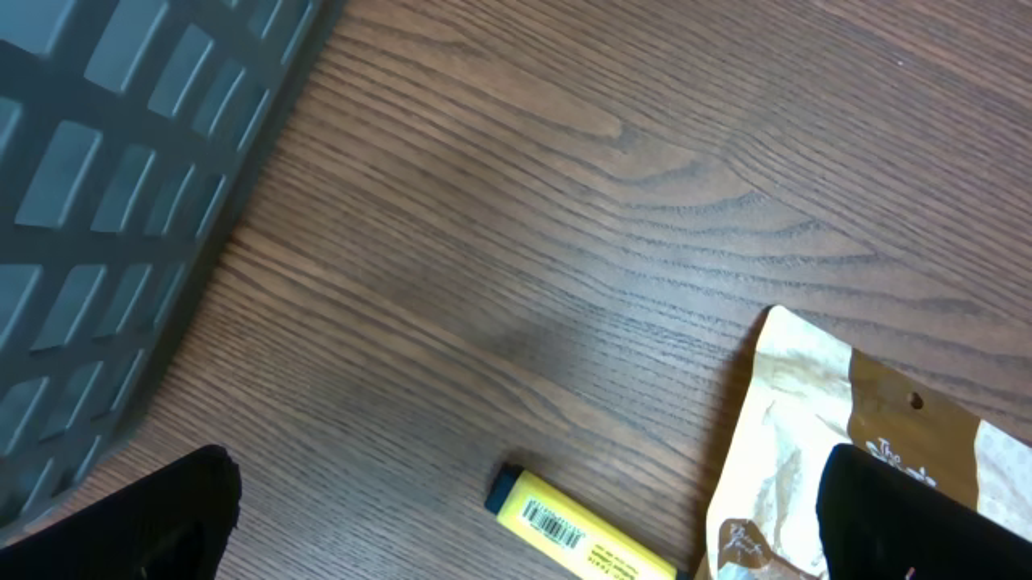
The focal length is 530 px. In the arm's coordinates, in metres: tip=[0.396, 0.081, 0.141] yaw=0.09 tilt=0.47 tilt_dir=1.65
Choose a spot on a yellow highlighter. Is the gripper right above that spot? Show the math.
Yellow highlighter: at (545, 517)
Spot straight below the gripper: (513, 370)
Error right in the picture ≈ 0.015 m
Error up in the picture ≈ -0.062 m
Picture right, in the arm's axes = (cos(yaw), sin(yaw)) = (cos(0.09), sin(0.09)) = (0.996, 0.090)
Picture up, in the arm's axes = (-sin(yaw), cos(yaw)) = (-0.090, 0.996)
Move = error right × picture right + error up × picture up = 0.015 × (0.996, 0.090) + (-0.062) × (-0.090, 0.996) = (0.021, -0.060) m
Goal = tip + move = (0.396, 0.081) + (0.021, -0.060) = (0.417, 0.021) m
Length of the move = √(0.021² + (-0.060)²) = 0.064 m
Lined up (within 0.02 m)? 0.064 ≥ 0.02, so no
